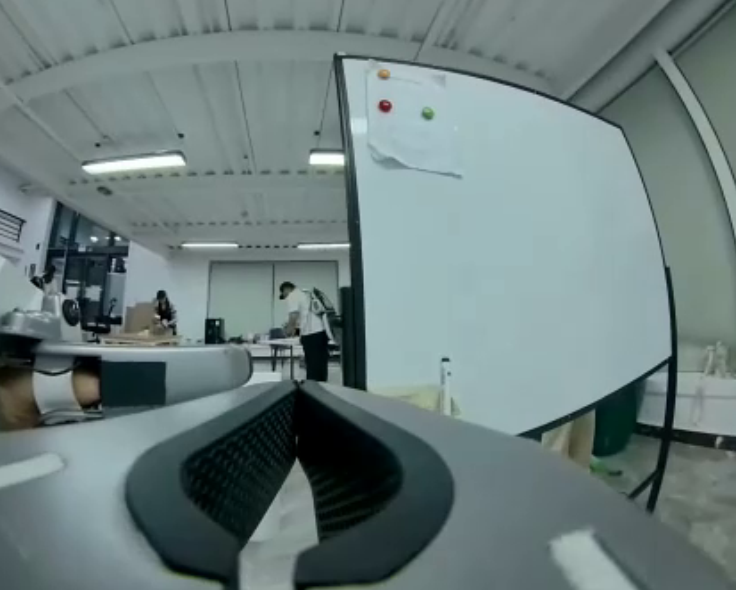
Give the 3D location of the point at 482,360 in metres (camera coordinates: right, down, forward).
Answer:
(0.210, 0.121, 0.494)

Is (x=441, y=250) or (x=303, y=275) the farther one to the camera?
(x=303, y=275)

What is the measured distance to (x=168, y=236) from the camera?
10.619ft

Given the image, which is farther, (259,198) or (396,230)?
(259,198)

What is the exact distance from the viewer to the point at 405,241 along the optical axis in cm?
47.1

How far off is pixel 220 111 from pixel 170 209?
2252 mm

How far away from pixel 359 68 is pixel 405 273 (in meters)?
0.472

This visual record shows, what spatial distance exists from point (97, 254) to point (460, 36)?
5687 mm

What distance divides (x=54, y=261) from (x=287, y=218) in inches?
180.46

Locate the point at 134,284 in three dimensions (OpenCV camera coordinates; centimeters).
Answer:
(-384.2, -7.8, 342.5)

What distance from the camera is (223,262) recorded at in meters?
3.803

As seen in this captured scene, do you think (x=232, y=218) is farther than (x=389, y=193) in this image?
Yes

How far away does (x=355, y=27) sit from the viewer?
1214 mm

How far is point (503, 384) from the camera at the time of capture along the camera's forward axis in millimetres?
503

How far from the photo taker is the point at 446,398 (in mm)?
405

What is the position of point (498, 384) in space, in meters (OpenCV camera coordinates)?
(0.247, 0.168, 0.500)

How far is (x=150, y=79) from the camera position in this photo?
115.6 centimetres

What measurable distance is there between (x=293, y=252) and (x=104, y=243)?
11.097ft

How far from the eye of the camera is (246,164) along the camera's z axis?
2573 mm

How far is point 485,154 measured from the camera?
544 millimetres

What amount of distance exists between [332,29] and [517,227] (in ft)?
5.558

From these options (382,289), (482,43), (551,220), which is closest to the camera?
(382,289)

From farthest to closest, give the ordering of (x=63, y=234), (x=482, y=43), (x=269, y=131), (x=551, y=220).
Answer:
1. (x=63, y=234)
2. (x=269, y=131)
3. (x=482, y=43)
4. (x=551, y=220)
